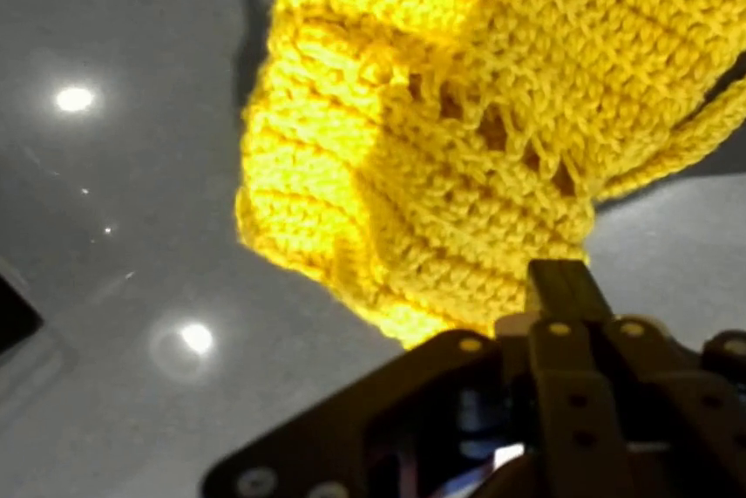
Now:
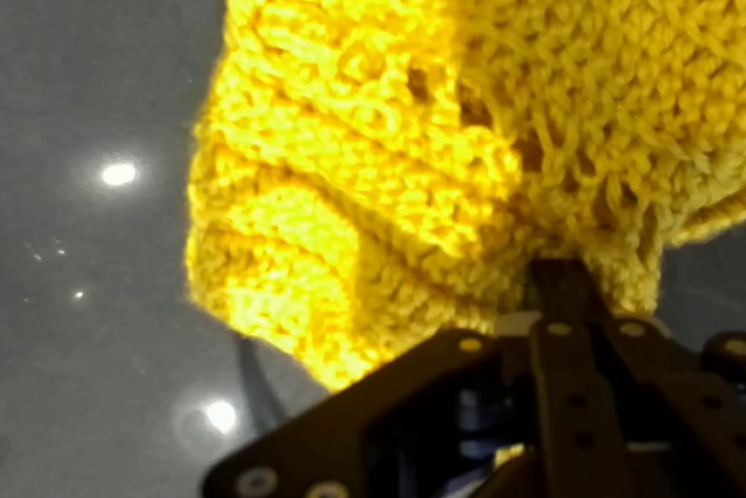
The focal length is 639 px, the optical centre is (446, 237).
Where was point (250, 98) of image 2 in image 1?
[290, 94]
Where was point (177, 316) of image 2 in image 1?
[223, 252]
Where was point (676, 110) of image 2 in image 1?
[600, 107]
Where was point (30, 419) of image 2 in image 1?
[96, 335]
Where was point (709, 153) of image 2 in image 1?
[620, 140]
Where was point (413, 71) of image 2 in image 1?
[412, 76]
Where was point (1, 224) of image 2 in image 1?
[69, 180]
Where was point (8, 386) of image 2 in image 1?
[77, 309]
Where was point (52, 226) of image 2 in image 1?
[114, 182]
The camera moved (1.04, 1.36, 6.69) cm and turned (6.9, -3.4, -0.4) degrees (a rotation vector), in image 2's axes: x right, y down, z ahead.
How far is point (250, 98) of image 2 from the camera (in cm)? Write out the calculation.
Same point in image 1: (290, 94)
Lens distortion: small
Corrected for the turn = (290, 94) rotated by (-6.9, 3.4, 0.4) degrees = (333, 173)
Disparity in x = 333 - 250 = 83 px
Pixels from centre = 333 - 446 = -113 px
Depth = (focal length * move right - pixels from centre * move ahead) / disparity = (639 * 1.04 - (-113) * 6.69) / 83 = (664.56 - (-755.97)) / 83 = 1420.53 / 83 = 17.1 cm
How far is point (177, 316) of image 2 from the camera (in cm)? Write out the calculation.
Same point in image 1: (223, 252)
Lens distortion: small
Corrected for the turn = (223, 252) rotated by (-6.9, 3.4, 0.4) degrees = (262, 327)
Disparity in x = 262 - 177 = 85 px
Pixels from centre = 262 - 446 = -184 px
Depth = (focal length * move right - pixels from centre * move ahead) / disparity = (639 * 1.04 - (-184) * 6.69) / 85 = (664.56 - (-1230.96)) / 85 = 1895.52 / 85 = 22.3 cm
